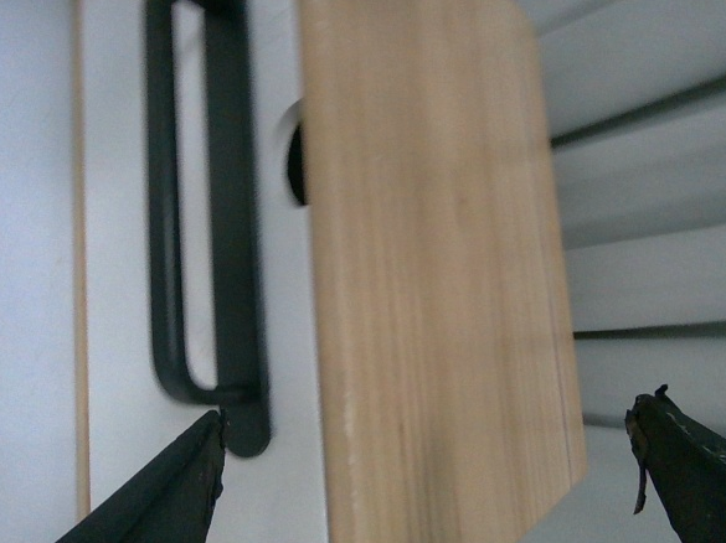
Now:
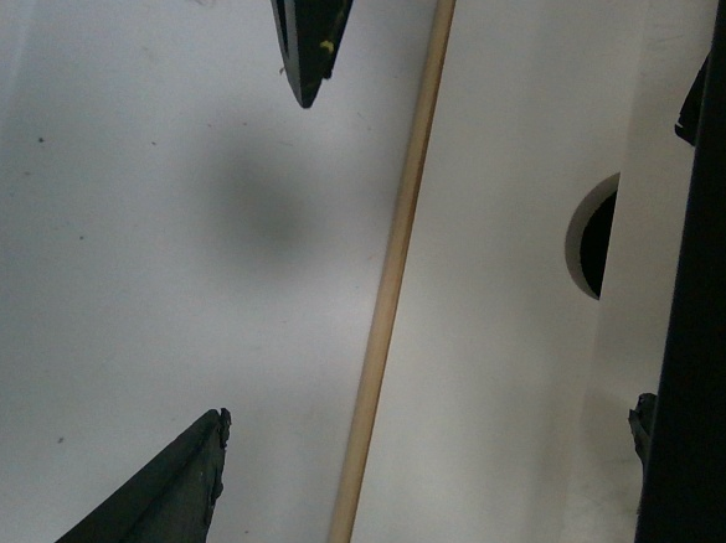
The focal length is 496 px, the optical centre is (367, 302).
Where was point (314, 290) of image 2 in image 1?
[12, 301]
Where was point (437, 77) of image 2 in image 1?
[84, 123]
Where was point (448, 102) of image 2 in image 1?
[92, 141]
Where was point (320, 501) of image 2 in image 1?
[61, 464]
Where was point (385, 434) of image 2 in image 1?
[96, 394]
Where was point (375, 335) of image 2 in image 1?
[78, 326]
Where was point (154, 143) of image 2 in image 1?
out of view
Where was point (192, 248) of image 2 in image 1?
out of view
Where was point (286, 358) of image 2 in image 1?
out of view
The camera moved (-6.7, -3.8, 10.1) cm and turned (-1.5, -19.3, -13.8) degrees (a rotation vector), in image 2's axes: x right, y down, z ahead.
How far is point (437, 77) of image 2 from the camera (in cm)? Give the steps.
Same point in image 1: (84, 123)
Lens distortion: small
Corrected for the turn = (84, 123) rotated by (1.5, 19.3, 13.8) degrees = (318, 90)
Disparity in x = 318 - 437 = -119 px
Pixels from centre = 318 - 367 = -49 px
Depth = (focal length · move right - pixels from centre · move ahead) / disparity = (496 · (-6.7) - (-49) · 10.1) / (-119) = (-3323.2 - (-494.9)) / (-119) = -2828.3 / (-119) = 23.8 cm
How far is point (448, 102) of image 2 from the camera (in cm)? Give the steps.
Same point in image 1: (92, 141)
Lens distortion: small
Corrected for the turn = (92, 141) rotated by (1.5, 19.3, 13.8) degrees = (321, 107)
Disparity in x = 321 - 448 = -127 px
Pixels from centre = 321 - 367 = -46 px
Depth = (focal length · move right - pixels from centre · move ahead) / disparity = (496 · (-6.7) - (-46) · 10.1) / (-127) = (-3323.2 - (-464.6)) / (-127) = -2858.6 / (-127) = 22.5 cm
